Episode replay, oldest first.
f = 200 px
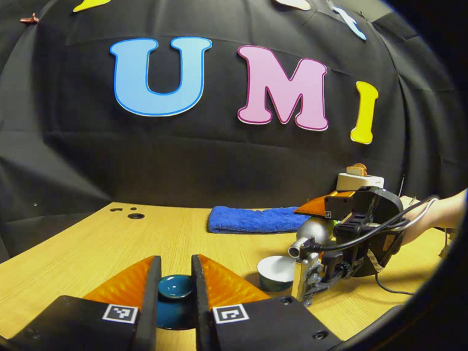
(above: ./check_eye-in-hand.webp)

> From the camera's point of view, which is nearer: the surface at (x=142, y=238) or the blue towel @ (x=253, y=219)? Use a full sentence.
Weighing the surface at (x=142, y=238) against the blue towel @ (x=253, y=219) for camera distance, the nearer is the surface at (x=142, y=238).
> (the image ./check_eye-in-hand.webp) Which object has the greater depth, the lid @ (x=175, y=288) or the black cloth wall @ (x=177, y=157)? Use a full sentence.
Checking the lid @ (x=175, y=288) against the black cloth wall @ (x=177, y=157), the farther from the camera turns out to be the black cloth wall.
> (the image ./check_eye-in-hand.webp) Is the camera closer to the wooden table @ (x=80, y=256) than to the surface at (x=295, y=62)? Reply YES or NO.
YES
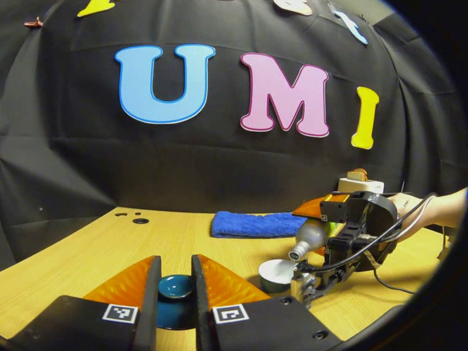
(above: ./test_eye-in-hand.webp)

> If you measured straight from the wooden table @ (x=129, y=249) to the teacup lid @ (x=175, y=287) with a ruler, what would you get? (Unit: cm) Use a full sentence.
The distance of the wooden table @ (x=129, y=249) from the teacup lid @ (x=175, y=287) is about 33.2 cm.
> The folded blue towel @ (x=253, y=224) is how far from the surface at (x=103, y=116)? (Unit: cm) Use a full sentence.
A string stretched from the surface at (x=103, y=116) to the folded blue towel @ (x=253, y=224) would measure 61.5 cm.
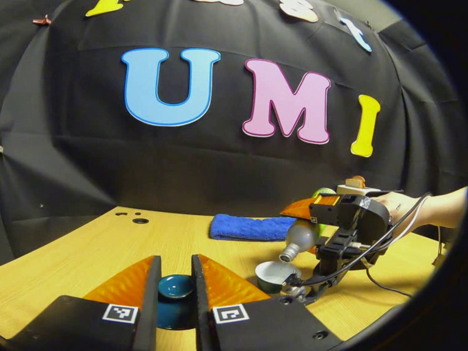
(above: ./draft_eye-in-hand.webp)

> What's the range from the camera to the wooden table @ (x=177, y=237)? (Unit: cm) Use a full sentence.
The scene depth at the wooden table @ (x=177, y=237) is 48.7 cm.
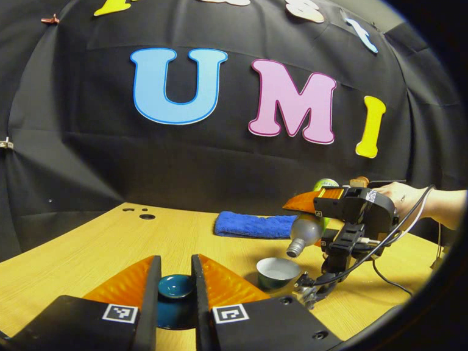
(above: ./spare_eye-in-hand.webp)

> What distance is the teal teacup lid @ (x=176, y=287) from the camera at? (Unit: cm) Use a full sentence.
From where the picture was taken, the teal teacup lid @ (x=176, y=287) is about 10.3 cm away.
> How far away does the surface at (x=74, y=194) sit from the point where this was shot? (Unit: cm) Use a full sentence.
The range from the camera to the surface at (x=74, y=194) is 52.5 cm.
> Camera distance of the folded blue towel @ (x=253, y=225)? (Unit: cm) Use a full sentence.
The camera sees the folded blue towel @ (x=253, y=225) at a depth of 59.4 cm.
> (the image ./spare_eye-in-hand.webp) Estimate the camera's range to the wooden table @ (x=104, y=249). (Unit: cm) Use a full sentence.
The distance between the camera and the wooden table @ (x=104, y=249) comes out to 31.1 cm.
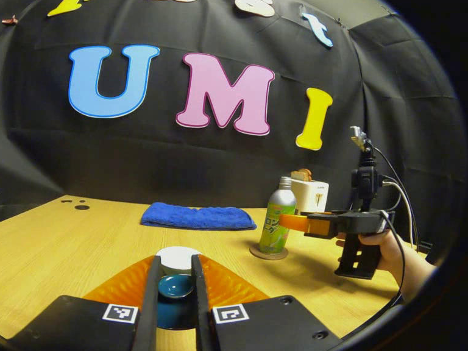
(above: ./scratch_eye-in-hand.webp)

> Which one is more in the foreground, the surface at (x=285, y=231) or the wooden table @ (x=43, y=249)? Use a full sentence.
For the surface at (x=285, y=231) versus the wooden table @ (x=43, y=249), closer to the camera is the wooden table @ (x=43, y=249).
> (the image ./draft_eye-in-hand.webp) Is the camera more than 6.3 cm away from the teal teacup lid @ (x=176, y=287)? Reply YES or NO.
YES
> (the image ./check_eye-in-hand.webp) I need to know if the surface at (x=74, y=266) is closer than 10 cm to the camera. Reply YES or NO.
NO
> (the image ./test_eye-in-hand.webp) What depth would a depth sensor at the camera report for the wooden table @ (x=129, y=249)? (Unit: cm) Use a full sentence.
As far as I can tell, the wooden table @ (x=129, y=249) is 35.4 cm from the camera.
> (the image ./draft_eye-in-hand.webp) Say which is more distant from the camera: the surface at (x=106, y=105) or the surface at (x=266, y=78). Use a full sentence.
Ranking the surface at (x=106, y=105) and the surface at (x=266, y=78) by depth, the farther comes out as the surface at (x=266, y=78).
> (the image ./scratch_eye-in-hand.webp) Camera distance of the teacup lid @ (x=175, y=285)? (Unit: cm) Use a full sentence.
The teacup lid @ (x=175, y=285) is at a depth of 10.5 cm.
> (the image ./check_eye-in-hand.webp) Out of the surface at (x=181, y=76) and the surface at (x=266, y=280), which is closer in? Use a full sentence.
Between the surface at (x=181, y=76) and the surface at (x=266, y=280), the one that comes first in depth is the surface at (x=266, y=280).
